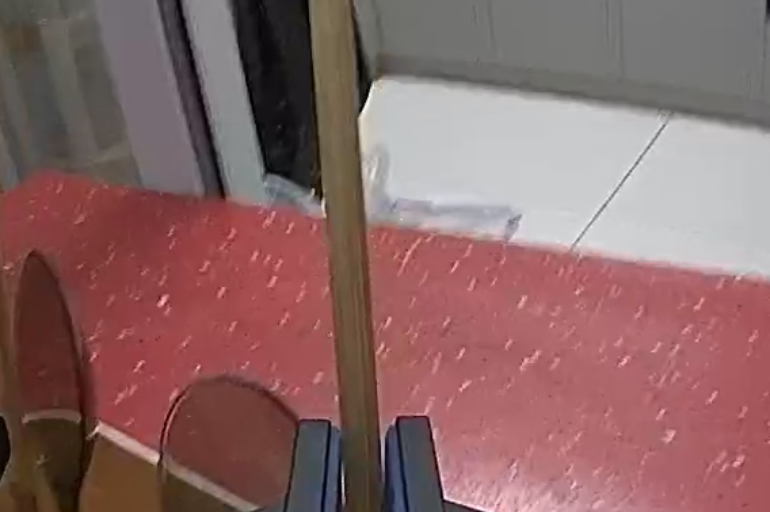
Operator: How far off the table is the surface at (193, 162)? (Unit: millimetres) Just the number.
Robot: 21
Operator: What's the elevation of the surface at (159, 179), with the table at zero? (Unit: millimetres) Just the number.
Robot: 0
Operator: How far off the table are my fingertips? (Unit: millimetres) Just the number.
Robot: 149
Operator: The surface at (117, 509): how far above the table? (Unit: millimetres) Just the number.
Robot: 122
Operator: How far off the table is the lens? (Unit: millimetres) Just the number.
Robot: 245
